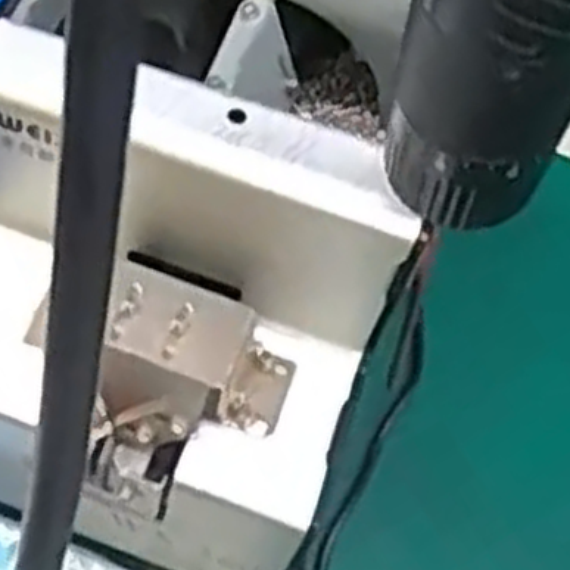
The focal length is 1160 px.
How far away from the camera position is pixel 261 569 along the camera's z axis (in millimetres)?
349

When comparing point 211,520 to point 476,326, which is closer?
point 211,520

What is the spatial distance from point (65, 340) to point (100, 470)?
203mm

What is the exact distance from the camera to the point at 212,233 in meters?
0.323

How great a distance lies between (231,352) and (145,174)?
5.3cm

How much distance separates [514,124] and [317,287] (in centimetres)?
12.8

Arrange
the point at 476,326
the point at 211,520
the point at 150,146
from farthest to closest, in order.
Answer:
1. the point at 476,326
2. the point at 211,520
3. the point at 150,146

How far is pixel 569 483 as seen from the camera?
0.436m

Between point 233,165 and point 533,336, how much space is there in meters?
0.198

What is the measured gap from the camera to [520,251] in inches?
17.79

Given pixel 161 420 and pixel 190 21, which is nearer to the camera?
pixel 161 420

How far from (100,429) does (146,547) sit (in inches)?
2.29

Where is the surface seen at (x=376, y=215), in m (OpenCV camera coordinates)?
(0.022, -0.017, 0.288)

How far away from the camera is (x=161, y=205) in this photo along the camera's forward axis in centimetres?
31.6

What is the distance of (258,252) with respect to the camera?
1.073 feet

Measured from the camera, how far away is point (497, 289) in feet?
1.462

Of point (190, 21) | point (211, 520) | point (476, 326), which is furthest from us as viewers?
point (476, 326)

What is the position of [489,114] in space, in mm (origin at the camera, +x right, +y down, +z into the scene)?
(36, -31, 211)

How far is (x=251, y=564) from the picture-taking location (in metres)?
0.350

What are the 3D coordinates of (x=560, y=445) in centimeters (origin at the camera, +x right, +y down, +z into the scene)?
(9.9, 5.8, 44.0)

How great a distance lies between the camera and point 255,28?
1.068 ft
